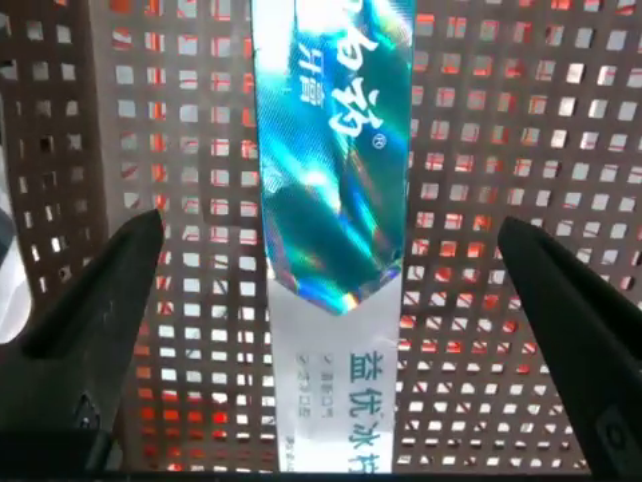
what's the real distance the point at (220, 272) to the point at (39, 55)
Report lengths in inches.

3.7 inches

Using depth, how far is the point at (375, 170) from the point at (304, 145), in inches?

0.7 inches

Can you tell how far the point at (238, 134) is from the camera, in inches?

6.2 inches

